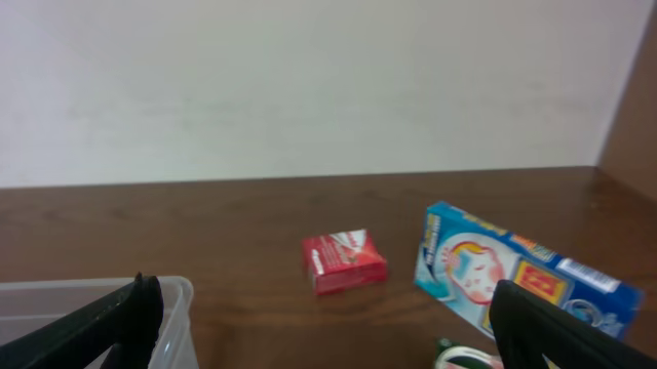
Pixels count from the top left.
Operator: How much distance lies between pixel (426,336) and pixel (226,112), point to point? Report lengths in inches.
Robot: 18 in
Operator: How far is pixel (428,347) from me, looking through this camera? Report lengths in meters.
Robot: 0.31 m
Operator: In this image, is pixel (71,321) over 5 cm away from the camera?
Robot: yep
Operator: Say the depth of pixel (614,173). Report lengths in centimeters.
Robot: 62 cm
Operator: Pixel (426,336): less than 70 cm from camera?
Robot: yep
